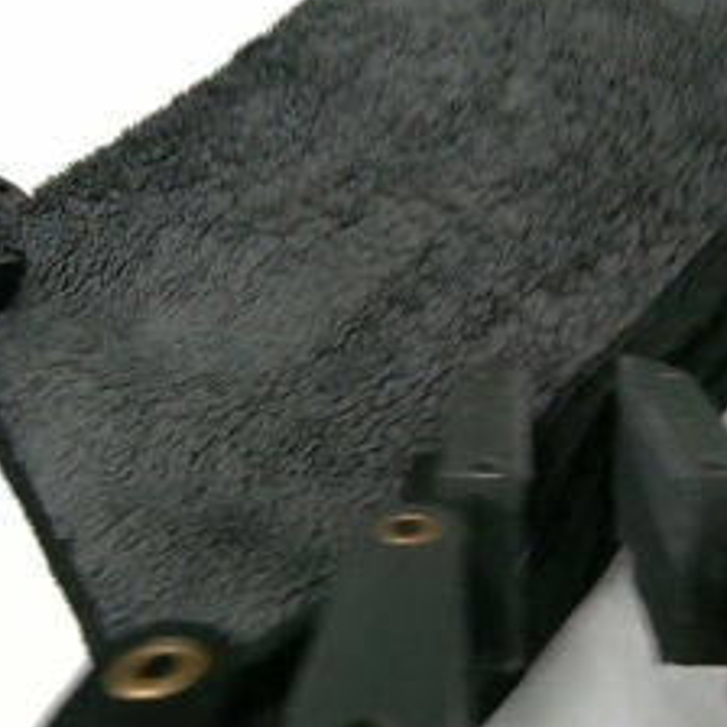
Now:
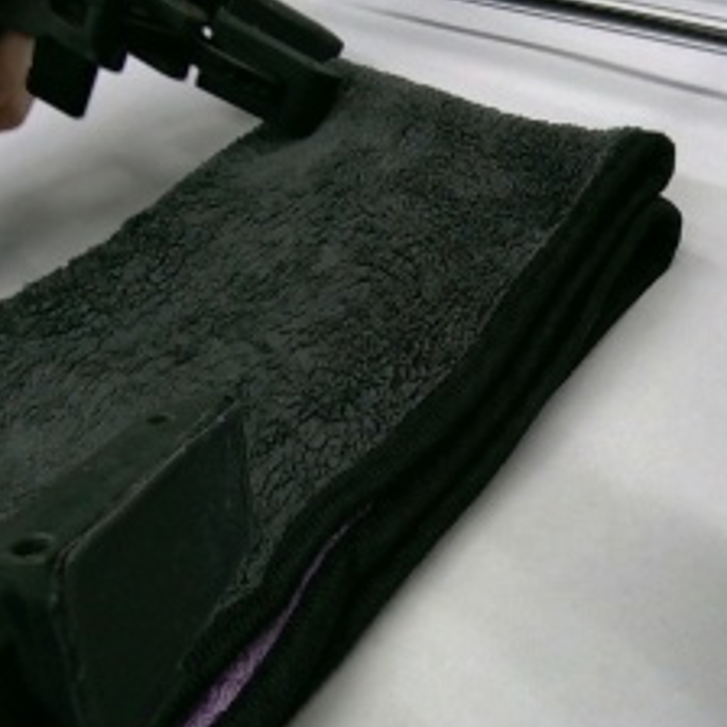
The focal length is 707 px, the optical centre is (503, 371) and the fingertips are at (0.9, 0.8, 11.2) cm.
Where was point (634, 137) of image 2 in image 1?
out of view
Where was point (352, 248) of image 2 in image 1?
[548, 81]
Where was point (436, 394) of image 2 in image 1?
[703, 257]
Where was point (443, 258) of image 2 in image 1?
[675, 89]
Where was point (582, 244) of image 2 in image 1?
out of view
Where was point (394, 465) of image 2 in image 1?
[661, 344]
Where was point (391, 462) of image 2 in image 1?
[656, 340]
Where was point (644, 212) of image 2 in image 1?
out of view
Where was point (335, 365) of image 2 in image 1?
[557, 224]
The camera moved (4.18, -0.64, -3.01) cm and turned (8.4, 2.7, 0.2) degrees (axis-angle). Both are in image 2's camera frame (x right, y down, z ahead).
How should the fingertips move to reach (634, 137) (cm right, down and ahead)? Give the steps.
Match in image 1: out of view, so can't triangulate
Estimated depth ≈ 17.3 cm
Right of the camera = (x - centre x) × depth / focal length = (634 - 503) × 17.3 / 707 = 3.2 cm
Down from the camera = (y - centre y) × depth / focal length = (137 - 371) × 17.3 / 707 = -5.7 cm
Offset = (right, down, depth) - fingertips = (3.2, -5.7, 17.3) - (0.9, 0.8, 11.2) = (2.3, -6.5, 6.1) cm
Would the fingertips close on that exact spot? no
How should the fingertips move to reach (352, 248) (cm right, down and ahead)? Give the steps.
Match in image 1: (548, 81)
Lens distortion: small
With the camera's turn undone = (548, 81) rotated by (-8.4, -2.7, -0.2) degrees = (512, 196)
Parallax in x = 512 - 352 = 160 px
Pixels from centre = 512 - 503 = 9 px
Depth = (focal length × move right - pixels from centre × move ahead) / parallax = (707 × 4.18 - 9 × (-3.01)) / 160 = (2955.26 - (-27.09)) / 160 = 2982.35 / 160 = 18.6 cm
Right of the camera = (x - centre x) × depth / focal length = (352 - 503) × 18.6 / 707 = -4.0 cm
Down from the camera = (y - centre y) × depth / focal length = (248 - 371) × 18.6 / 707 = -3.2 cm
Offset = (right, down, depth) - fingertips = (-4.0, -3.2, 18.6) - (0.9, 0.8, 11.2) = (-4.9, -4.0, 7.4) cm
Would the fingertips close on that exact spot? no
